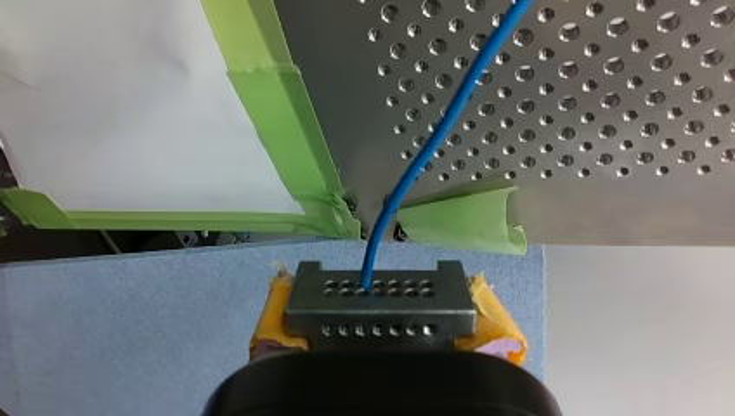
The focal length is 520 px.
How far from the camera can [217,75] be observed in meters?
0.306

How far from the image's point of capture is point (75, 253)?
0.553 m

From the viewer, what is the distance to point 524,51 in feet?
0.830

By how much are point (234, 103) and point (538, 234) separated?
217mm

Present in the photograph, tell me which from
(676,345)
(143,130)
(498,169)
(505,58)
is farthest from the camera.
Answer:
(676,345)

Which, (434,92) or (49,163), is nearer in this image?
(434,92)

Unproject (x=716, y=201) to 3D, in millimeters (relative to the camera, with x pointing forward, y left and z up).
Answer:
(301, -199, 12)

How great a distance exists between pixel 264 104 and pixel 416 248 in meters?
0.158

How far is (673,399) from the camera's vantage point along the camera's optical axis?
0.674 meters

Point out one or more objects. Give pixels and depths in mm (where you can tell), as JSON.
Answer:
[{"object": "blue sheet", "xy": [130, 330], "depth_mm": 500}, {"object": "blue cable", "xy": [434, 146]}, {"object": "grey perforated block", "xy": [382, 314]}]

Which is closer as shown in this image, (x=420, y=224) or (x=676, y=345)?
(x=420, y=224)

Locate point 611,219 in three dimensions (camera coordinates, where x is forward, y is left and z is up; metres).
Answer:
(0.330, -0.152, 0.002)

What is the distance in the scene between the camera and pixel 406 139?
1.026ft

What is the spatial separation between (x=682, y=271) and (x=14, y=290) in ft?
2.066

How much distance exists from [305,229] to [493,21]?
22.7cm

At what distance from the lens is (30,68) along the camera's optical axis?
0.345m

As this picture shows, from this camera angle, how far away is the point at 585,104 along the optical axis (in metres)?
0.269

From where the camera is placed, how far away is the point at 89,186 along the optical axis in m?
0.435
